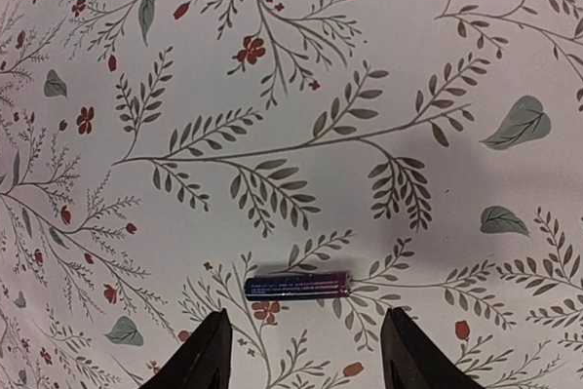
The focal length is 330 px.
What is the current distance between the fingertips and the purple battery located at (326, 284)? 30 mm
